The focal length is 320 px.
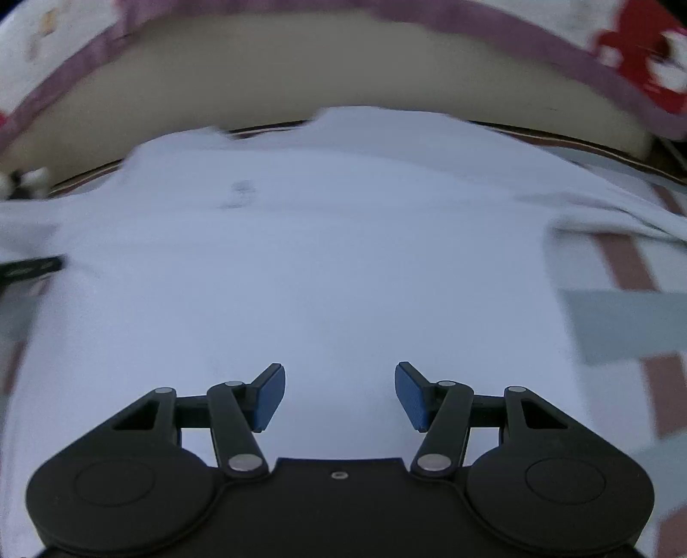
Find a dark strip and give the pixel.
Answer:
(30,268)

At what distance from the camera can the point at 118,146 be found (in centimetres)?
37.5

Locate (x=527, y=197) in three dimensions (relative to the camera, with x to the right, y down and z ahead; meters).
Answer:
(0.171, -0.090, 0.240)

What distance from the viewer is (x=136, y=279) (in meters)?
0.23

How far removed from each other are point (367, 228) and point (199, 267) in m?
0.13

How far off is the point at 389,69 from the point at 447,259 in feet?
0.83

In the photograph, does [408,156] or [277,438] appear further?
[408,156]

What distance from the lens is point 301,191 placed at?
0.866 ft

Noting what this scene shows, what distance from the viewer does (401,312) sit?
0.19 metres

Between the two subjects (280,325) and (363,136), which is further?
(363,136)

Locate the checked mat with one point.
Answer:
[622,309]

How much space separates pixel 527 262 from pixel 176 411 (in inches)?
9.22

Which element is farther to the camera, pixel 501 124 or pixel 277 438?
pixel 501 124

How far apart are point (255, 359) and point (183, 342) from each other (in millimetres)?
56

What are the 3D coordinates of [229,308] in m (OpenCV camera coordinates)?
(-0.074, 0.008, 0.208)

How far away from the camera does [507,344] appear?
0.18m

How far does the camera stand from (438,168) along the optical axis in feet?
0.88

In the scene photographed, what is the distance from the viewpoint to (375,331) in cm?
18.9

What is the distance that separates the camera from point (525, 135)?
12.37 inches
